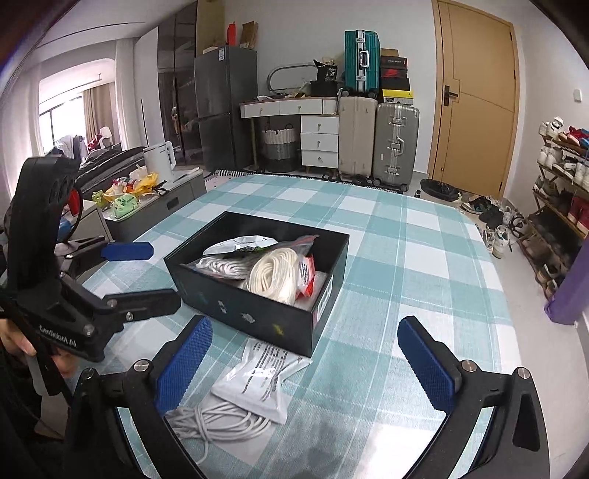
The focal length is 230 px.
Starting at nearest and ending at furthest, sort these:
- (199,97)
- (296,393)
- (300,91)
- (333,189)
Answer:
(296,393) < (333,189) < (300,91) < (199,97)

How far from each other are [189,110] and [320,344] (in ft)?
9.74

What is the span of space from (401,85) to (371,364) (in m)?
1.98

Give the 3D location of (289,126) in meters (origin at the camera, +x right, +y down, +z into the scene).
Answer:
(-0.166, -1.341, 2.083)

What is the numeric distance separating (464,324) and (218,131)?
2.52 m

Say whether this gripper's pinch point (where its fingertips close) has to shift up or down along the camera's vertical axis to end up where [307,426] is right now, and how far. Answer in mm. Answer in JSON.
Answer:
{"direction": "down", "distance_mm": 107}

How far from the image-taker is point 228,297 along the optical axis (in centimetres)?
19.8

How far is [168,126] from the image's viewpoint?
225.0 centimetres

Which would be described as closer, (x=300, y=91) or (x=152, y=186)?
(x=152, y=186)

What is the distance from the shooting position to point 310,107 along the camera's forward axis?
1628 millimetres

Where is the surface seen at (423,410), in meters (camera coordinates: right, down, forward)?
(0.110, 0.143, 0.151)

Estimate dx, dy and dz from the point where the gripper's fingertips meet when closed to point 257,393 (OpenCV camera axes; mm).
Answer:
(-42, 82, 36)

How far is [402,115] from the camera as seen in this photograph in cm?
136.4

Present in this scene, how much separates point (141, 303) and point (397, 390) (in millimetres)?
220

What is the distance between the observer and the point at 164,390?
0.06 metres

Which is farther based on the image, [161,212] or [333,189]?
[161,212]

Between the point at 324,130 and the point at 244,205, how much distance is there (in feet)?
5.17

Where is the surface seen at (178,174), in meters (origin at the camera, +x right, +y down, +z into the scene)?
(-0.715, -0.455, 1.074)

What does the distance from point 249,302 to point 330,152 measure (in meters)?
1.90

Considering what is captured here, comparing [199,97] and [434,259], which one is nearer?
[434,259]

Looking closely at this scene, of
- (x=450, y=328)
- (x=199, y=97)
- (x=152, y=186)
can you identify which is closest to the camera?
(x=450, y=328)

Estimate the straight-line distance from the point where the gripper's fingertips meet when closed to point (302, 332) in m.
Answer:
0.06

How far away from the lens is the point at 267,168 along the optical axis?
2132mm

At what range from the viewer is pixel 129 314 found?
99mm

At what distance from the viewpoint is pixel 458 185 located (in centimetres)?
188.6

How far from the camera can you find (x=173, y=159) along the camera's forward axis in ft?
3.43

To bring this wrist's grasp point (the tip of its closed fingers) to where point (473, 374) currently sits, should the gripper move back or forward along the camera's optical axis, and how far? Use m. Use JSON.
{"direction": "back", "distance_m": 0.073}
